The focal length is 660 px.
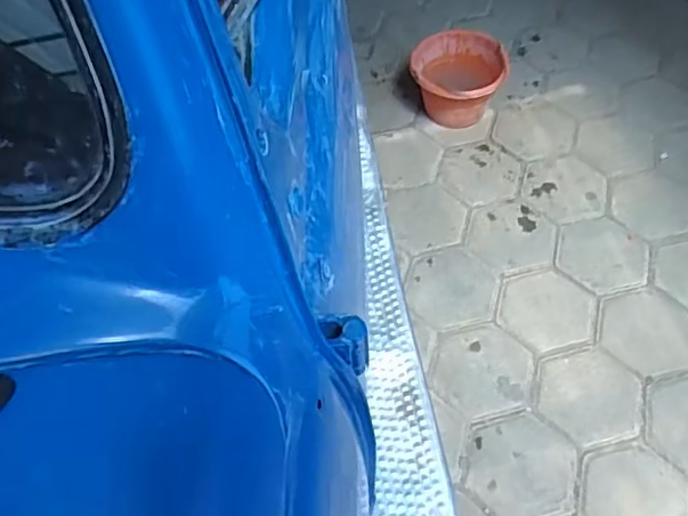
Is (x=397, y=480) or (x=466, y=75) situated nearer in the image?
(x=397, y=480)

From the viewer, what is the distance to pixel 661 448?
1197mm

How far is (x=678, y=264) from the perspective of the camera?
1398mm

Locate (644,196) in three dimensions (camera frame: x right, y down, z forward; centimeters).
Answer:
(68.8, -14.0, 149.3)

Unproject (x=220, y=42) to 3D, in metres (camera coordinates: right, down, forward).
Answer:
(-0.069, -0.121, 0.376)

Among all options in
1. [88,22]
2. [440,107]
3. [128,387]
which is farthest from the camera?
[440,107]

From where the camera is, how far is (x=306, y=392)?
0.436m

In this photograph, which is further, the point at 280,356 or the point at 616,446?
the point at 616,446

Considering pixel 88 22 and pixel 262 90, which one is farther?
pixel 262 90

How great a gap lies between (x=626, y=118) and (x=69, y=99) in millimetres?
1552

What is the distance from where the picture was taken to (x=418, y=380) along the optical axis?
1081 millimetres

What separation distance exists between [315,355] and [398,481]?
2.021 feet

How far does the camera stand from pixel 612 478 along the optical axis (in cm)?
116.0

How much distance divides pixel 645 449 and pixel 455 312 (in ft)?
1.437

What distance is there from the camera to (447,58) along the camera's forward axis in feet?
5.335

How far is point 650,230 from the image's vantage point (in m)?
1.465

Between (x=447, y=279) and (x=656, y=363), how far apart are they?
44.8cm

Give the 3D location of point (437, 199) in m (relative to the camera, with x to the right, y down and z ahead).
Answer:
(0.220, -0.138, 1.548)

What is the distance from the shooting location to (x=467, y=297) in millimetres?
1401

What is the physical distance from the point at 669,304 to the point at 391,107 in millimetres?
824

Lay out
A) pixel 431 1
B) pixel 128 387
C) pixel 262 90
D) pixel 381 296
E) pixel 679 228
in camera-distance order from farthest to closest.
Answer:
pixel 431 1 → pixel 679 228 → pixel 381 296 → pixel 262 90 → pixel 128 387

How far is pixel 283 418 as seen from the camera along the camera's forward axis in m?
0.410

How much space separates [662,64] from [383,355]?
3.837 ft
